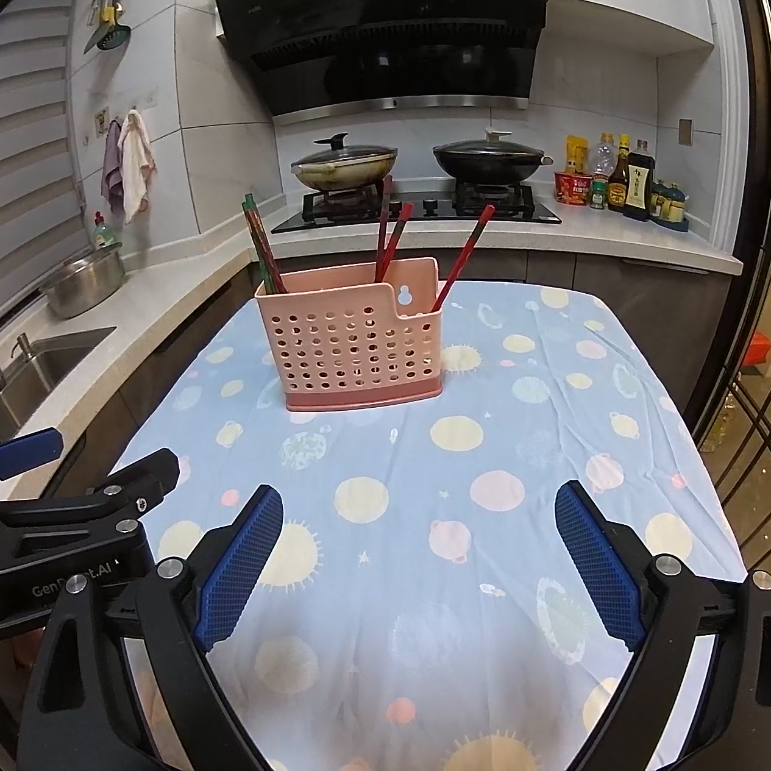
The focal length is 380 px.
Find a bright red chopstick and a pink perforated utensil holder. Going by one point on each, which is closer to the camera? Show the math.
Bright red chopstick: at (487, 213), depth: about 33.9 cm
Pink perforated utensil holder: at (348, 340), depth: about 37.5 cm
Comparison: 33.9 < 37.5
Closer to the camera: bright red chopstick
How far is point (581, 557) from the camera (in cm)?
8.7
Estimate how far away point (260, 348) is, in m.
0.538
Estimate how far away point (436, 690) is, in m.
0.194
